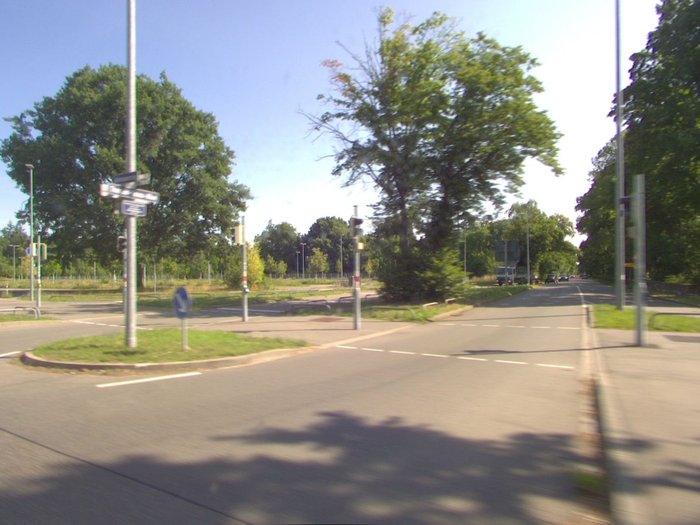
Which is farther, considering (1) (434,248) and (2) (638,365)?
(1) (434,248)

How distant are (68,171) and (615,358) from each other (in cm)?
3724

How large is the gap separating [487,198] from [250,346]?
59.8 feet

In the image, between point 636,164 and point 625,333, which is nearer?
point 625,333

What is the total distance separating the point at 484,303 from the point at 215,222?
24.9 m

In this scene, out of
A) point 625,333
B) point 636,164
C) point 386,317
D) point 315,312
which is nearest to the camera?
point 625,333

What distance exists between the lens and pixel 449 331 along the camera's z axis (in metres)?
12.2

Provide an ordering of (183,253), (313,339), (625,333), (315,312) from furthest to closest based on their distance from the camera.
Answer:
(183,253)
(315,312)
(625,333)
(313,339)

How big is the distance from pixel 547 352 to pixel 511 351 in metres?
0.66

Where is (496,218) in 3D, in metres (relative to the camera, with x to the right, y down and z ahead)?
(7.98, -2.29, 24.03)

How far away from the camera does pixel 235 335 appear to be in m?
10.1

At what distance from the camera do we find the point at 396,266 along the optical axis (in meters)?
20.6

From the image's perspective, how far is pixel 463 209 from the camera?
21684 millimetres

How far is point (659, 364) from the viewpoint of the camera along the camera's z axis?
296 inches

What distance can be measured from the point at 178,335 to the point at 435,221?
15.4m

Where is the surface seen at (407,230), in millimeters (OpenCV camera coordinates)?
(2822, -1530, 21630)

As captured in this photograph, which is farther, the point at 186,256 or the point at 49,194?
the point at 186,256

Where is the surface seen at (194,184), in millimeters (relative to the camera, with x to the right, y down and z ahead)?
(-14067, -6786, 38351)

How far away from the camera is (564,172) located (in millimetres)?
19454

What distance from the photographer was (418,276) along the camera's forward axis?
20.3 m

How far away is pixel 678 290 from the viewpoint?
105ft

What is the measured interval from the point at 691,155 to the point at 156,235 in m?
43.2

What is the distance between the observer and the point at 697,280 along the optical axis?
3463 centimetres
